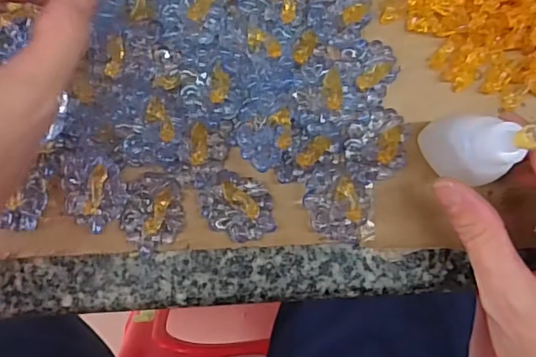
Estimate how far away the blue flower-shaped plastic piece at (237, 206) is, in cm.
24.9
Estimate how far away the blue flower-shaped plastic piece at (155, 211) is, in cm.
24.6
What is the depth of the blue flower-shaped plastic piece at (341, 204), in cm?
24.6
